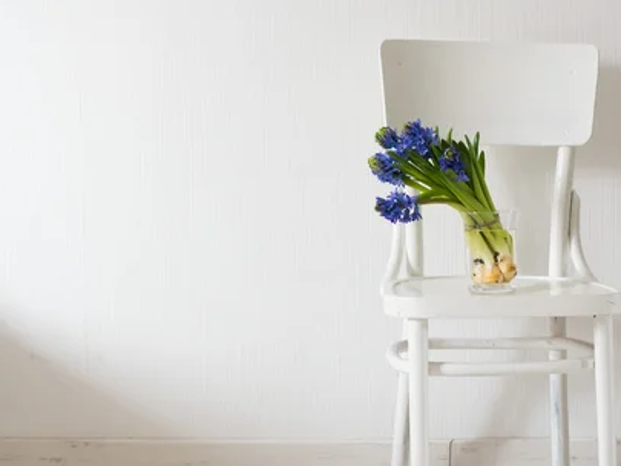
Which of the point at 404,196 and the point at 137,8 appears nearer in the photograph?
the point at 404,196

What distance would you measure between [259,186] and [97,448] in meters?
0.53

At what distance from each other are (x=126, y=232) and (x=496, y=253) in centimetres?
67

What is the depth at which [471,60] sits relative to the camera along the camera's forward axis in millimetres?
1649

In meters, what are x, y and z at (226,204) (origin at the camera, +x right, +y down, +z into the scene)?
(-0.14, -0.05, 1.78)

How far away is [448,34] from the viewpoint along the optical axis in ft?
5.76

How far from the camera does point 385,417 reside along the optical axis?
5.87ft

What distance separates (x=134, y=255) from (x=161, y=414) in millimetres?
281

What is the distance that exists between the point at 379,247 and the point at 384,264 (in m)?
0.03

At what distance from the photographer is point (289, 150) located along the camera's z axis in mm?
1773

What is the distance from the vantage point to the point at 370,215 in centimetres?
177

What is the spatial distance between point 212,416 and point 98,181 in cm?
45

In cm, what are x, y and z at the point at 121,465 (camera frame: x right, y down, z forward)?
(-33, 40, 179)

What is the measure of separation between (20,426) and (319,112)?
29.6 inches

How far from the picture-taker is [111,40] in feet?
5.82

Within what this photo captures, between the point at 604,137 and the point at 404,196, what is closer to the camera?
the point at 404,196

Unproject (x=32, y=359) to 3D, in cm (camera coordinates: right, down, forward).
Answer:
(-48, 22, 181)

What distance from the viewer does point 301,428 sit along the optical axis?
1.80 metres

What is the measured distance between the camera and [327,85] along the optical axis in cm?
177

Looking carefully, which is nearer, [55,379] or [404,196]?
[404,196]

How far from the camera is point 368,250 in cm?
178
